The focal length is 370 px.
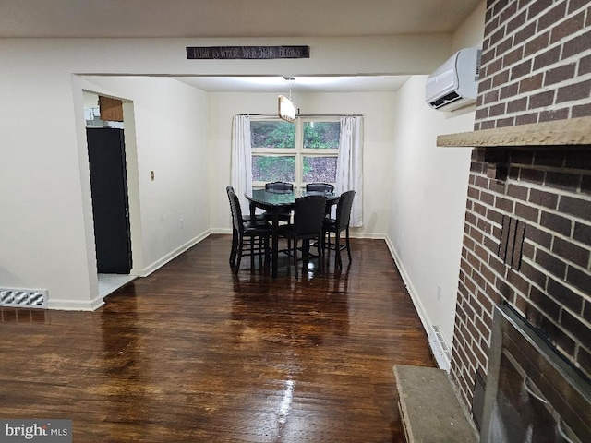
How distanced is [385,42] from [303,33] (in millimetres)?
630

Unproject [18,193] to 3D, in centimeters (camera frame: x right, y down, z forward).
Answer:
(-246, -25, 328)

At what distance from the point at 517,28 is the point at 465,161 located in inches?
31.8

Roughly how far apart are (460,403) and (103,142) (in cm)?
410

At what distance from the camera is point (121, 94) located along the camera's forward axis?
377cm

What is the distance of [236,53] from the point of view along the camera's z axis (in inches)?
113

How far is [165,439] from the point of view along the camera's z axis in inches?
74.5

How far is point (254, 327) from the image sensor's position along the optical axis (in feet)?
10.2

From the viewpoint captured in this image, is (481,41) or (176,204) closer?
(481,41)

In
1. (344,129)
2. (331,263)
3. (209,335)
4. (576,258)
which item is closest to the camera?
(576,258)

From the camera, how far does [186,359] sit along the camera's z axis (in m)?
2.62

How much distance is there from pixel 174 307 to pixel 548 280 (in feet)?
10.1

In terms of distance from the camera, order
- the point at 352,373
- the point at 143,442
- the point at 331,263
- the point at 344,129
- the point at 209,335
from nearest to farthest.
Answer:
the point at 143,442 < the point at 352,373 < the point at 209,335 < the point at 331,263 < the point at 344,129

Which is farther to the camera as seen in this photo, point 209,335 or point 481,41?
point 209,335

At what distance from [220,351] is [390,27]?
2.63 m

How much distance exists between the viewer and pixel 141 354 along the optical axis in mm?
2668

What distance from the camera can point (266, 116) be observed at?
20.1 ft

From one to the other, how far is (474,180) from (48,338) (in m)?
3.24

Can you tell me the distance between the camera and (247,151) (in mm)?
6199

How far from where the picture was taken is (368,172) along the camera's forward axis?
618 centimetres

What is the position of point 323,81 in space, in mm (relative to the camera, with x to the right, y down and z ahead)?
(380, -1886, 4965)

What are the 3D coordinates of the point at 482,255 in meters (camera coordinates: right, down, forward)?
(0.90, 0.16, 1.77)

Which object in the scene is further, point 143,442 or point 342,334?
point 342,334
